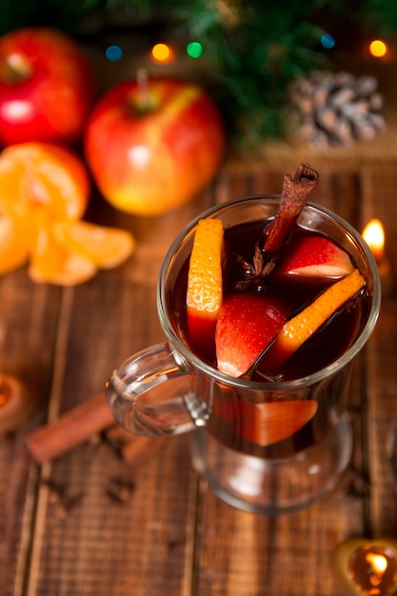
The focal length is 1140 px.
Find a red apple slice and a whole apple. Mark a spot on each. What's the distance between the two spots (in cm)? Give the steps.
Red apple slice: pixel (245, 330), depth ≈ 43.3 cm
Whole apple: pixel (153, 144), depth ≈ 58.4 cm
Offset across the image ≈ 10.0 cm
Depth offset = 58.4 - 43.3 = 15.1 cm
Straight-line distance = √(offset across the image² + depth offset²) = √(10.0² + 15.1²) = 18.1 cm
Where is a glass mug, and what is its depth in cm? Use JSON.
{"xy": [240, 404], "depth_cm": 44.6}
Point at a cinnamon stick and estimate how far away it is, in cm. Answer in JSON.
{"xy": [290, 206], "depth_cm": 42.7}
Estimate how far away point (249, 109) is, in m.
0.614
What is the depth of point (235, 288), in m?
0.454
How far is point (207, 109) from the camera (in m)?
0.599
